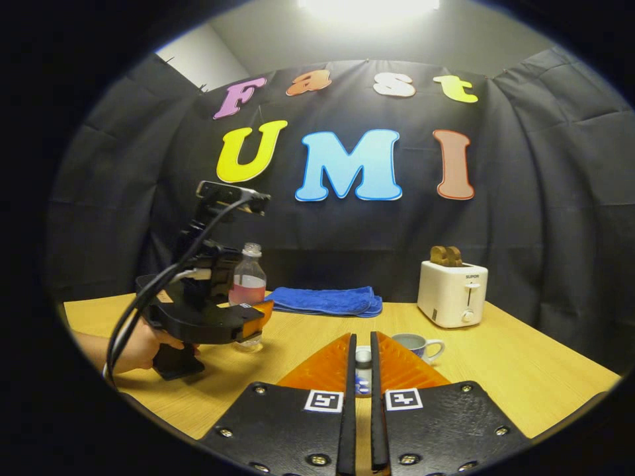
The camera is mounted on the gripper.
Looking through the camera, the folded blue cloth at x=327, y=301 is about 23 inches away.
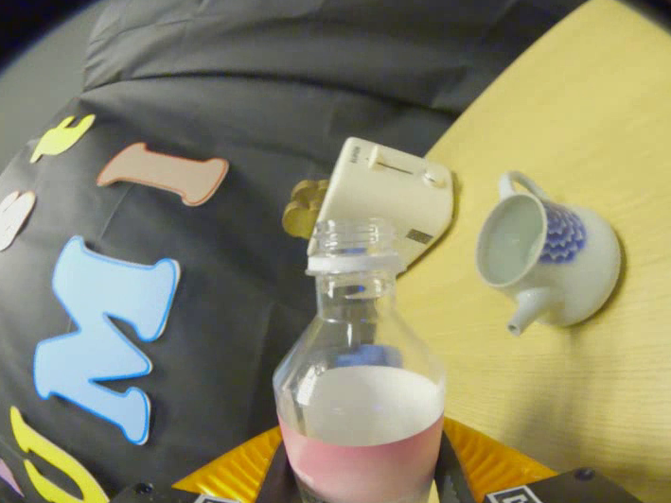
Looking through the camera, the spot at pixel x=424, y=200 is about 14 inches away.
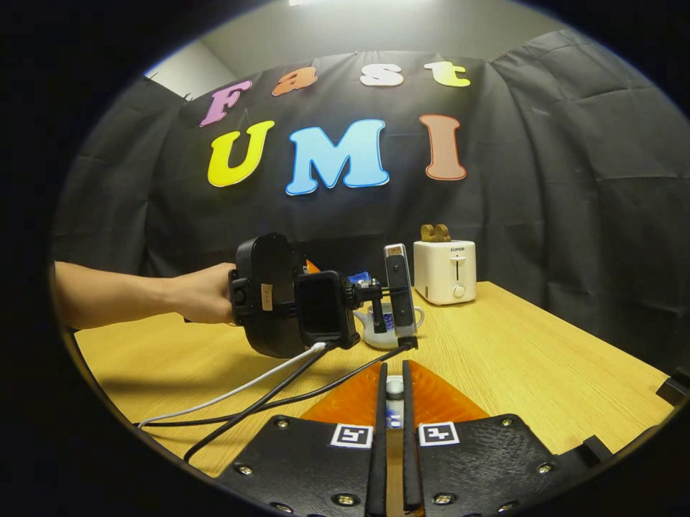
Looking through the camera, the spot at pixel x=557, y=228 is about 19 inches away.
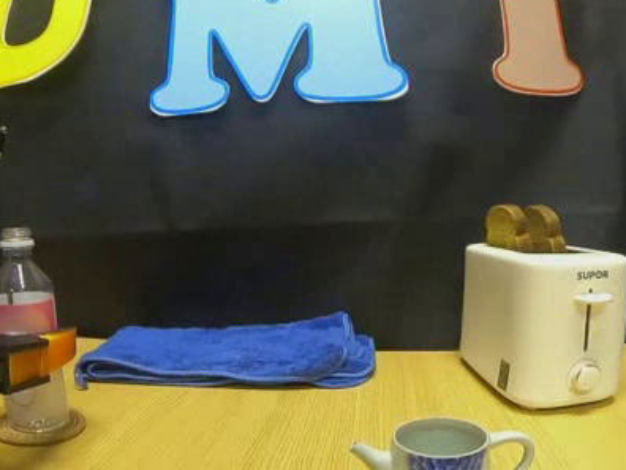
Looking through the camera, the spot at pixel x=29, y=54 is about 25 inches away.
